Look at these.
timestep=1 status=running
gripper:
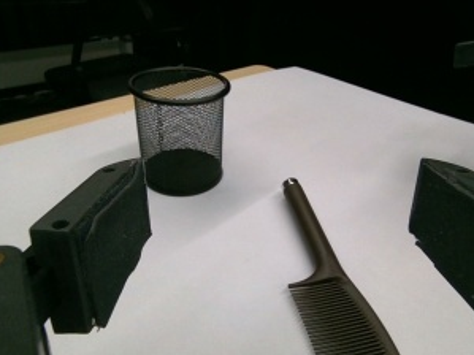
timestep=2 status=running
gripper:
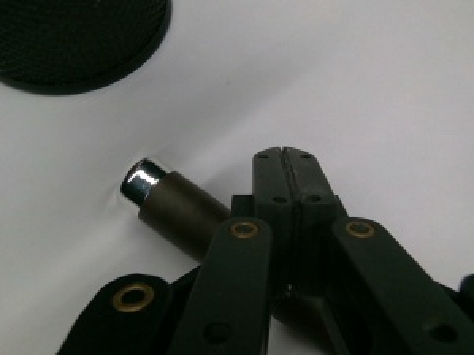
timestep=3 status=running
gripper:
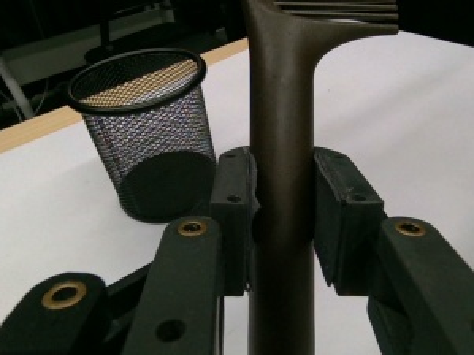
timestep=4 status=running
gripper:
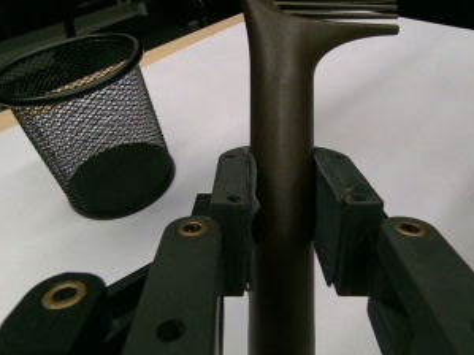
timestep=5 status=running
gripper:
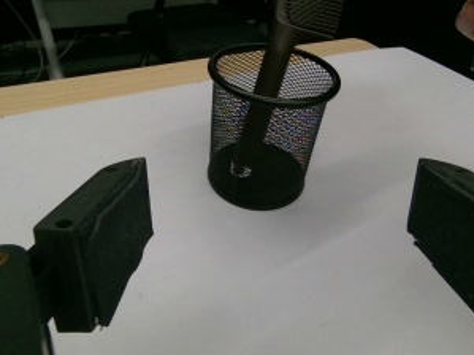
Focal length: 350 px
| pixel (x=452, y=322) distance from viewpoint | 21.1 cm. |
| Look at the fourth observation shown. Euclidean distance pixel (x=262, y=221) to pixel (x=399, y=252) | 3.9 cm. |
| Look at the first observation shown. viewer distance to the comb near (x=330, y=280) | 24.5 cm. |
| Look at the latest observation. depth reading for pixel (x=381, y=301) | 21.8 cm. |
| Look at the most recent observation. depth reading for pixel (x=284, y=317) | 20.5 cm. |
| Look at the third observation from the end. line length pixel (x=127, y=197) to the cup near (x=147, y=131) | 6.5 cm. |
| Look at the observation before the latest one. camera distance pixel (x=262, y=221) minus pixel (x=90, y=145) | -11.6 cm. |
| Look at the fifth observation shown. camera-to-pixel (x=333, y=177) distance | 30.4 cm. |
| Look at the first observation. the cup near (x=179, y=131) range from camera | 29.7 cm. |
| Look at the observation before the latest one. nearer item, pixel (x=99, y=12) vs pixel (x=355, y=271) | Pixel (x=355, y=271). |
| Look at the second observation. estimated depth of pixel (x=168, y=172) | 11.3 cm. |
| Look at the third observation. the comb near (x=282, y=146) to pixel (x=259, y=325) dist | 4.7 cm. |
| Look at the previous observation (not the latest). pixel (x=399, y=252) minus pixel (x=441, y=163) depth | -18.5 cm. |
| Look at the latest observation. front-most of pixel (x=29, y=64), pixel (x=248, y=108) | Pixel (x=248, y=108). |
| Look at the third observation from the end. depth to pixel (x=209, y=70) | 45.2 cm. |
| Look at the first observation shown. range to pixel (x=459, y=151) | 44.9 cm. |
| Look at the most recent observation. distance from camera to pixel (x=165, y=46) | 102.1 cm. |
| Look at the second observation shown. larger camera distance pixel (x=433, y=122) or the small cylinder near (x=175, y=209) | Pixel (x=433, y=122). |
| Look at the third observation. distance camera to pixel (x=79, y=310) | 5.4 cm. |
